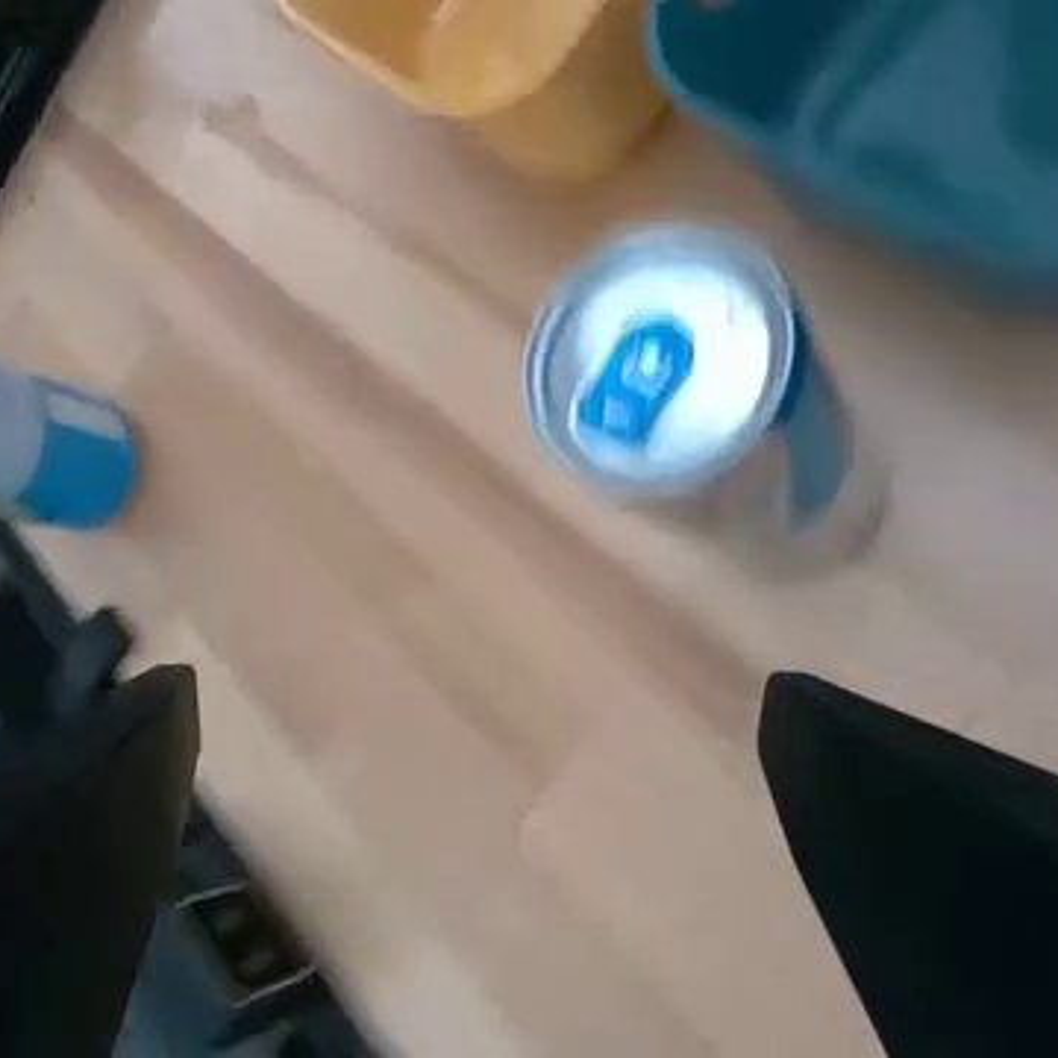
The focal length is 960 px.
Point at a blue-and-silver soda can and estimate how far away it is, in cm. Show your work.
Location: (689, 412)
Opposite edges: (570, 472), (815, 356)
Span in the image = sqrt((815 - 570)^2 + (472 - 356)^2) = 271 px
Actual span: about 4.8 cm
Depth = focal length * actual span / span in the image = 960 * 4.8 / 271 = 17.0 cm
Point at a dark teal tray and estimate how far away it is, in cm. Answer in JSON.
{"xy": [1041, 136], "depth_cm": 26.3}
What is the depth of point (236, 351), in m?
0.426
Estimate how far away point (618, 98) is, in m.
0.305
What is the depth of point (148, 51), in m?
0.496
